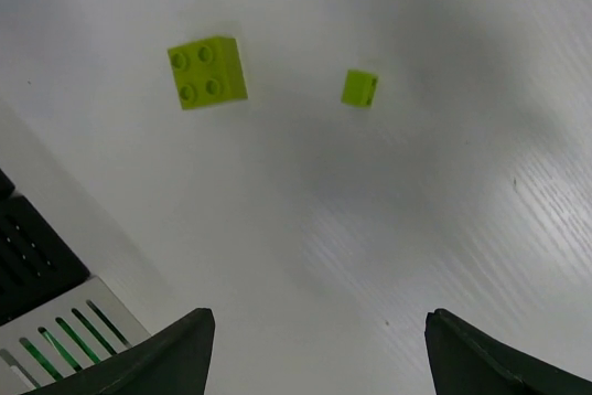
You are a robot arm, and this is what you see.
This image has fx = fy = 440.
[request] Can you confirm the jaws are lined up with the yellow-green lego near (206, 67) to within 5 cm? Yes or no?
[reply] No.
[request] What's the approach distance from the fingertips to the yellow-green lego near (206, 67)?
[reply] About 13.8 cm.
